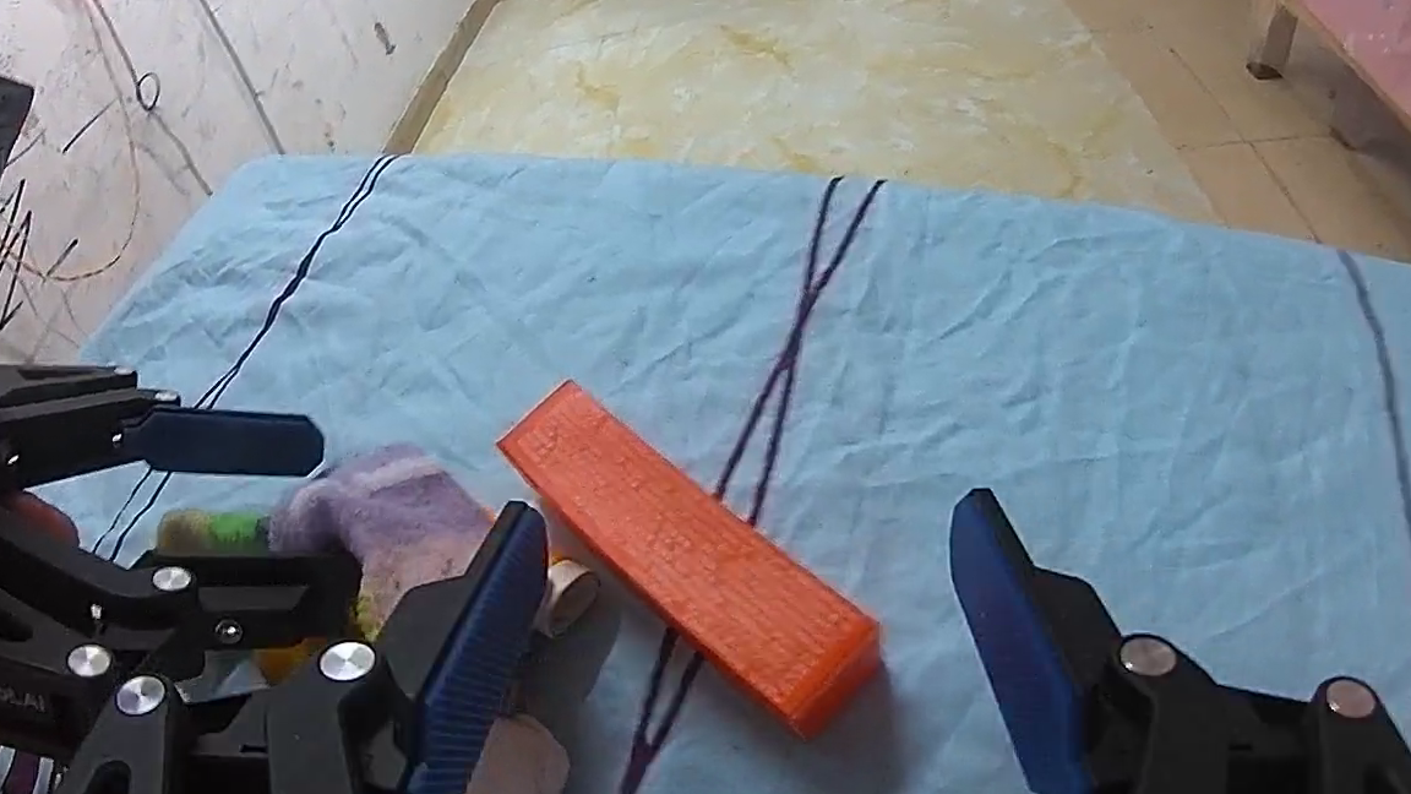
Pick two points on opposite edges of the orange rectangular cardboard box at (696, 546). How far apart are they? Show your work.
True span ≈ 2.4 cm
Endpoints: (648, 605), (729, 509)
Span in the image = √((729 − 648)² + (605 − 509)²) = 126 px
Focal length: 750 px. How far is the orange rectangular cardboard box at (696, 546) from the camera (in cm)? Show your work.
Depth = focal length × true span / span in the image = 750 × 2.4 / 126 = 14.3 cm
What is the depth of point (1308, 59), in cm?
142.9
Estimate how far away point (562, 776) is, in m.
0.128
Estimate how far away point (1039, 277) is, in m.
0.194
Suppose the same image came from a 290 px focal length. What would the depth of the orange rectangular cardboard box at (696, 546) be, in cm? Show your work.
Depth = focal length × true span / span in the image = 290 × 2.4 / 126 = 5.5 cm
